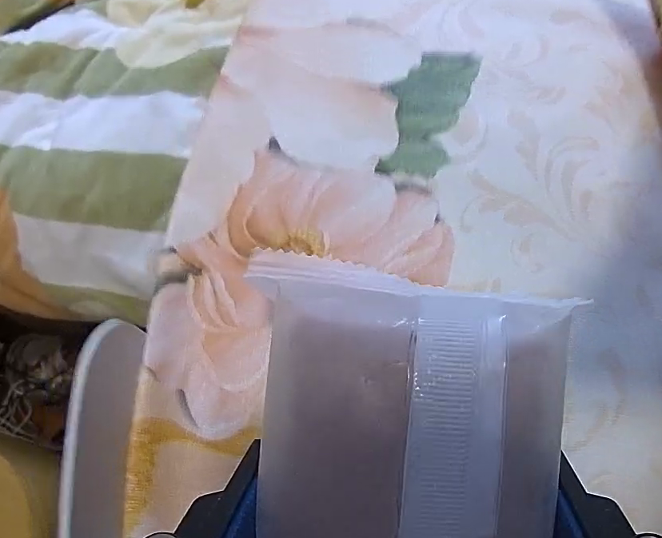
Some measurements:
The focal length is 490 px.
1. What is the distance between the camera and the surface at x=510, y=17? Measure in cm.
about 21.0cm
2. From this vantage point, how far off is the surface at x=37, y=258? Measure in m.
about 0.494m
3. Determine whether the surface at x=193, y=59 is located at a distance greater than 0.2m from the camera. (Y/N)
Y
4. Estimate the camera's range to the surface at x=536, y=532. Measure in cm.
about 8.6cm
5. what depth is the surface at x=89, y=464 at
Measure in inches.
about 4.4in
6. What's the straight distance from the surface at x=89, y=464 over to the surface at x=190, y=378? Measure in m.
about 0.045m
